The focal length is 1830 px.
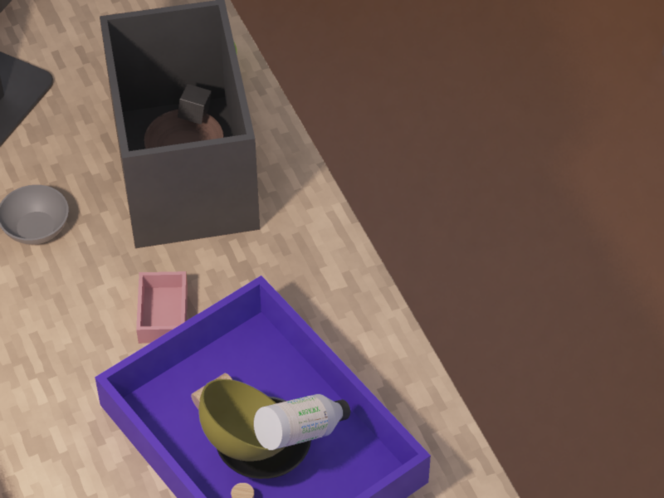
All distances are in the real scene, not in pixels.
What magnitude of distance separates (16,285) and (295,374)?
1.537 ft

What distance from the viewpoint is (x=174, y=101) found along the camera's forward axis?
3068mm

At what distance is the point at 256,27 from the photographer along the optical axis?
4212 millimetres

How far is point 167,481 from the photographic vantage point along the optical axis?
2.615 m

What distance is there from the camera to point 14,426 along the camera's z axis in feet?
8.829

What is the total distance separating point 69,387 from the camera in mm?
2732

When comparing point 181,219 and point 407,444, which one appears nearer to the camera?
point 407,444

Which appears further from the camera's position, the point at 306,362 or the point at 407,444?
the point at 306,362

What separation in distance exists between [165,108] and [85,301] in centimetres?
41.0

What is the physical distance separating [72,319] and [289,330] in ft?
1.109

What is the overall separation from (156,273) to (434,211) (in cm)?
117.7

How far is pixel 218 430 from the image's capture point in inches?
99.94

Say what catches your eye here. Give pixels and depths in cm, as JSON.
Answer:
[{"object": "cube", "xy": [194, 104], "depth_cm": 297.8}]

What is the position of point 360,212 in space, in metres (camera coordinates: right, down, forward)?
(0.061, -0.078, 3.881)

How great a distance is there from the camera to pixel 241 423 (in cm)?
265.7

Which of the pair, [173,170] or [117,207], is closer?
[173,170]

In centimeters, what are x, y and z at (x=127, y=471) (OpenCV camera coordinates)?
(-29.5, 32.1, 264.3)

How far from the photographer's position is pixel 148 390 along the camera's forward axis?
2.725 meters
